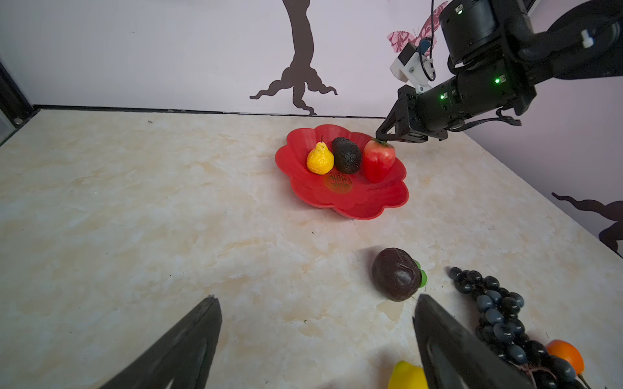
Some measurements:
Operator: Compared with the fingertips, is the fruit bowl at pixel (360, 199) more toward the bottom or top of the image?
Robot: Top
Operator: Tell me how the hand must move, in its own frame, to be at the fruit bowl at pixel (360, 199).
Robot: 3.5 inches to the right / 4.8 inches down / 12.0 inches forward
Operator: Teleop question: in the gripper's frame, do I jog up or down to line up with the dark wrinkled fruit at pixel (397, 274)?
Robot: Down
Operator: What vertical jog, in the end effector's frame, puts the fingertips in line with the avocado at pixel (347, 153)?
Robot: 2.1 inches down
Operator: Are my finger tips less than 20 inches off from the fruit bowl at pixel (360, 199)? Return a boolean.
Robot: True
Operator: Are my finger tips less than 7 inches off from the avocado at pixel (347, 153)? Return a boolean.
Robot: False
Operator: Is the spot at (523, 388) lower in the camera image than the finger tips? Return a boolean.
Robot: True
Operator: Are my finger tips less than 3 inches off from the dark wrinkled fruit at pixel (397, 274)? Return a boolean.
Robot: False
